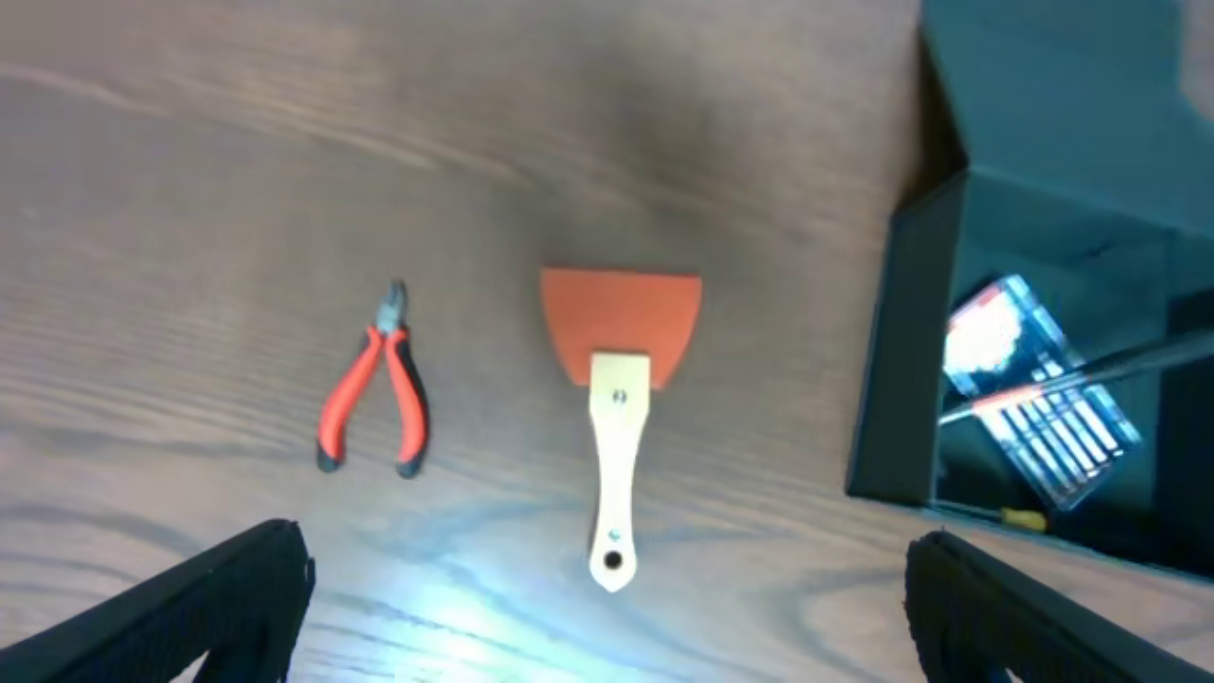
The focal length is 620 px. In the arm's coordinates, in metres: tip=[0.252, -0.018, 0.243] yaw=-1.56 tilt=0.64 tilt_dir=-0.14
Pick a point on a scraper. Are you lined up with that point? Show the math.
Scraper: at (615, 408)
Spot straight below the gripper: (558, 480)
Error right in the image ≈ 0.030 m
Error up in the image ≈ 0.040 m
Image right, in the arm's axes = (cos(yaw), sin(yaw)) = (cos(-1.56), sin(-1.56)) = (0.011, -1.000)
Image up, in the arm's axes = (-sin(yaw), cos(yaw)) = (1.000, 0.011)
Move = error right · image right + error up · image up = 0.030 · (0.011, -1.000) + 0.040 · (1.000, 0.011) = (0.040, -0.030) m
Target = tip + move = (0.252, -0.018) + (0.040, -0.030) = (0.292, -0.048) m
Length of the move = √(0.040² + (-0.030)²) = 0.050 m
Lined up (within 0.02 m)? 0.050 ≥ 0.02, so no
